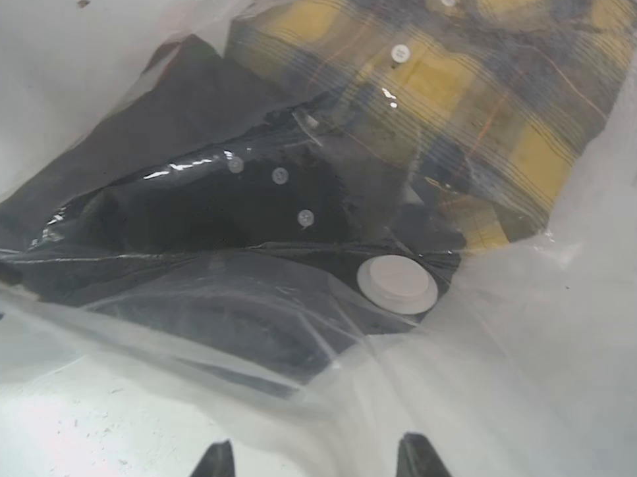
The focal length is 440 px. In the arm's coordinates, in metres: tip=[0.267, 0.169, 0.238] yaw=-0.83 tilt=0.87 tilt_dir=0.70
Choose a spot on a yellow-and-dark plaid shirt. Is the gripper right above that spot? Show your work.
Yellow-and-dark plaid shirt: pixel (441, 14)
Spot straight below the gripper: (254, 417)
Offset right in the image ~ 0.138 m
Offset up in the image ~ 0.263 m
Image right, in the arm's axes = (cos(yaw), sin(yaw)) = (cos(-0.83), sin(-0.83)) = (0.675, -0.738)
Image up, in the arm's axes = (-sin(yaw), cos(yaw)) = (0.738, 0.675)
Move = offset right * image right + offset up * image up = 0.138 * (0.675, -0.738) + 0.263 * (0.738, 0.675) = (0.287, 0.076) m
Target = tip + move = (0.267, 0.169) + (0.287, 0.076) = (0.554, 0.245) m
Length of the move = sqrt(0.287**2 + 0.076**2) = 0.297 m
Lined up (within 0.02 m)? 0.297 >= 0.02, so no
